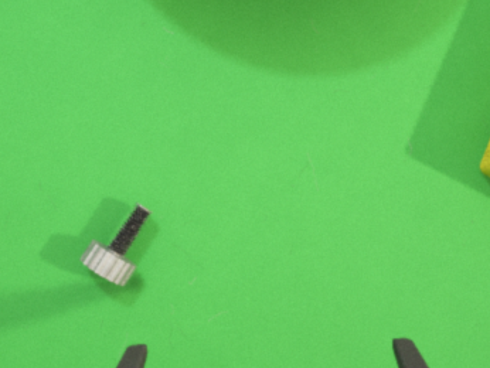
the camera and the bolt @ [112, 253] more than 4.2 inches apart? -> Yes.
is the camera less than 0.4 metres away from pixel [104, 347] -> Yes.
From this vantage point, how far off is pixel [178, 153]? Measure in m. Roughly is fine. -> 0.25 metres.
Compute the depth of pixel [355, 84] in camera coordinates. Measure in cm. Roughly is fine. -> 26 centimetres.
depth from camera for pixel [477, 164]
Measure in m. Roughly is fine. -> 0.27 metres.
